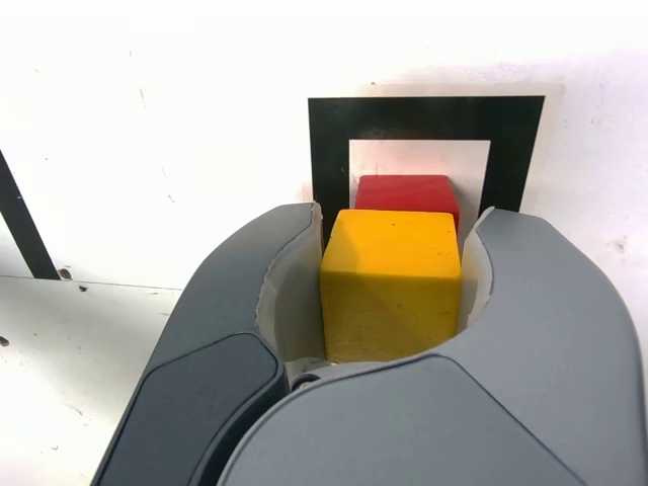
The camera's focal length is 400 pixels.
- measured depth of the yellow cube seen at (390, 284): 4 inches.
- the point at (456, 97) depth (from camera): 6 inches.
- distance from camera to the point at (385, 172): 7 inches.
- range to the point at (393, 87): 7 inches.
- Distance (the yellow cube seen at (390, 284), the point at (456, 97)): 4 inches.
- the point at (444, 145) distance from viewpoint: 7 inches.
